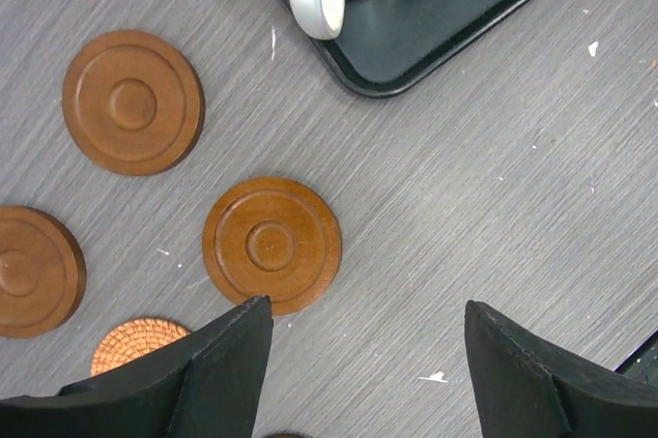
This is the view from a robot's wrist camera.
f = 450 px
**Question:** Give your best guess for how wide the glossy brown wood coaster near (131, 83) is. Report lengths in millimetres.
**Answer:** 112 millimeters

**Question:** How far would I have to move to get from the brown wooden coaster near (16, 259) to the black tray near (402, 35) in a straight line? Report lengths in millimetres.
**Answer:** 359 millimeters

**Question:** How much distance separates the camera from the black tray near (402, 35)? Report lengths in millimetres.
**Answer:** 335 millimeters

